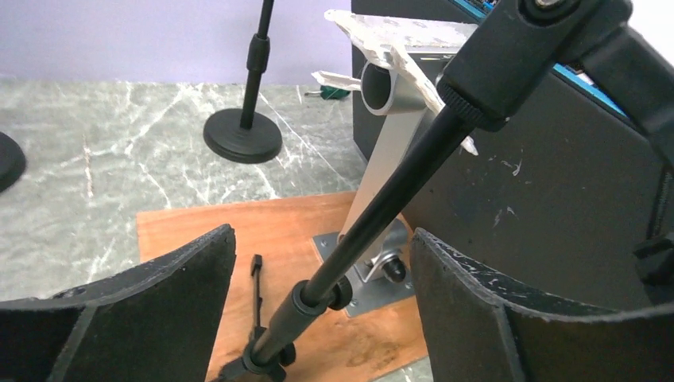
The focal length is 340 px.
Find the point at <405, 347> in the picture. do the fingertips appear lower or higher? Higher.
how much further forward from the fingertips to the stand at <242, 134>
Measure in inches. 10.9 inches.
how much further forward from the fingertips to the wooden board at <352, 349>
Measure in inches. 0.3 inches.
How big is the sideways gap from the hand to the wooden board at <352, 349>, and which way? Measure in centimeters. Right 2.1 centimeters.
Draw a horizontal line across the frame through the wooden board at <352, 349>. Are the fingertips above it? Yes.
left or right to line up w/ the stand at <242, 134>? Left.
